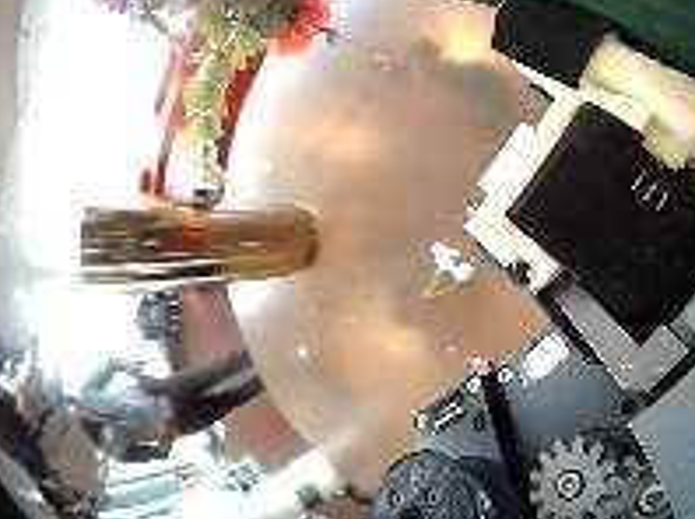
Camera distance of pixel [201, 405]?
145.2 cm
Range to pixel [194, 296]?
359.7 cm
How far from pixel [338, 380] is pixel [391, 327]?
14.0 cm
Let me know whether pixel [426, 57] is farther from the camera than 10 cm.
yes
